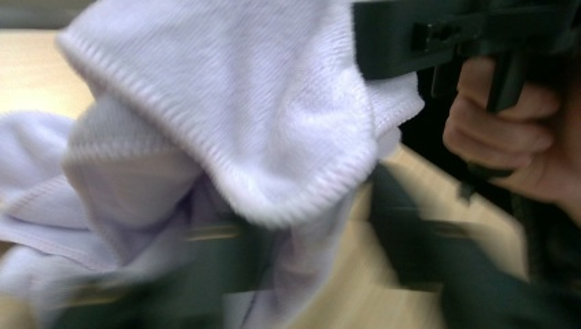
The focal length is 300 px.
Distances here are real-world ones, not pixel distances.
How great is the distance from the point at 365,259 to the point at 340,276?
36 millimetres

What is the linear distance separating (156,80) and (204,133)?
0.02 m

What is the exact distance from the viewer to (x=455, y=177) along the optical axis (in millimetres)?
465

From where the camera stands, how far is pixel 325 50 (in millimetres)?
84

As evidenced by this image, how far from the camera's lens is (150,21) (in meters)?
0.08

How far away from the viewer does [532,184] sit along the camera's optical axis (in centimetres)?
17.9

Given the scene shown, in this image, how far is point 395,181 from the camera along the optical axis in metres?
0.09

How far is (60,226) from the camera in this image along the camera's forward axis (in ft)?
0.52

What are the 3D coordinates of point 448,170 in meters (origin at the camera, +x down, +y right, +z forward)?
(0.010, 0.257, 0.482)

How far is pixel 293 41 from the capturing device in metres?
0.09

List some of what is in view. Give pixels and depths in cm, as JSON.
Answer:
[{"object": "towel", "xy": [226, 137], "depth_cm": 8.3}]

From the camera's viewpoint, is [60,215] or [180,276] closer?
[180,276]

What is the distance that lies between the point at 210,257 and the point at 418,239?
0.05 metres

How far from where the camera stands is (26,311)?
160 mm

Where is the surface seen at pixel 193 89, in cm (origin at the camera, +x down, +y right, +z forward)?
(-2.1, -2.7, 8.3)

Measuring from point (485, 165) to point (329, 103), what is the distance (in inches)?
5.46

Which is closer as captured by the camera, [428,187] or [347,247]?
[347,247]

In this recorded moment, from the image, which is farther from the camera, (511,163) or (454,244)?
(511,163)
